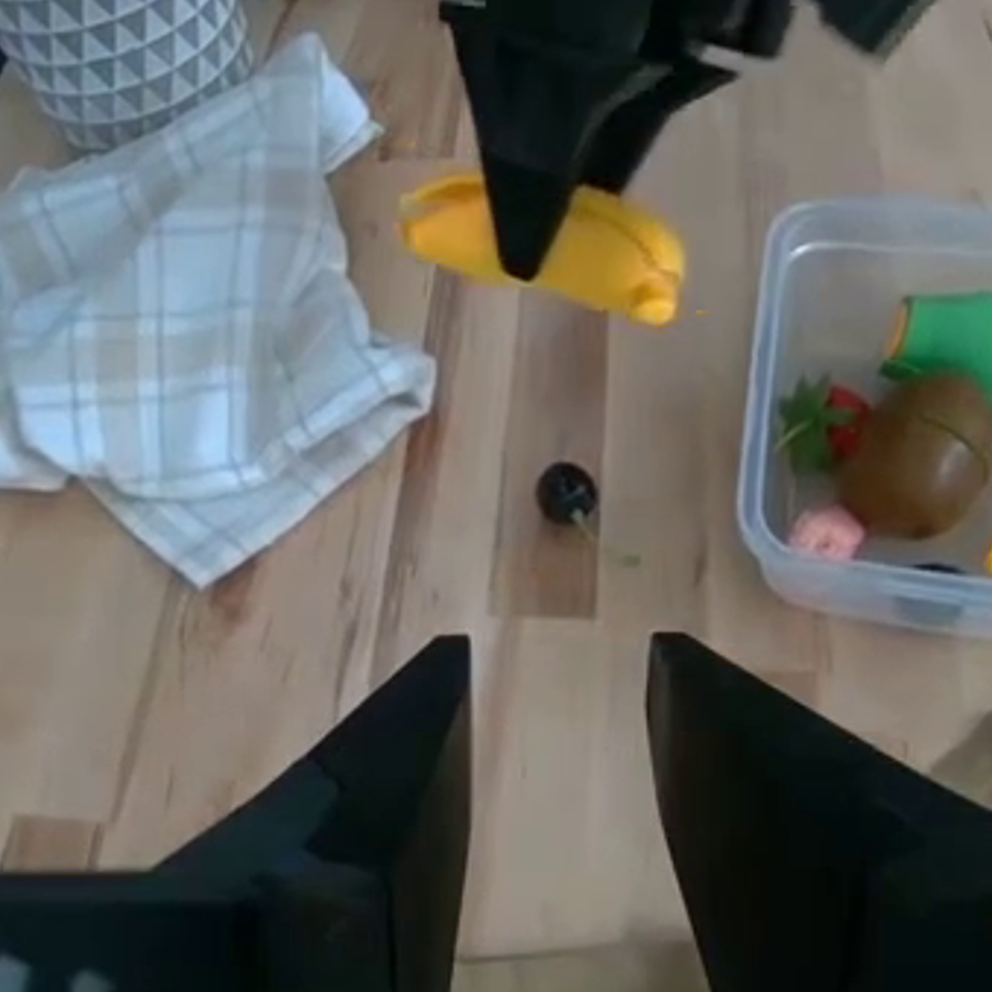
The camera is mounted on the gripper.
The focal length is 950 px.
Question: A point further along the ray from the dark berry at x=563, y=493 past the brown kiwi lies on which side of the brown kiwi, left or right?
Answer: right

Question: In normalised coordinates running from -1 at the left edge to +1 at the right edge, is the brown kiwi's horizontal coordinate positive or negative?
Answer: positive

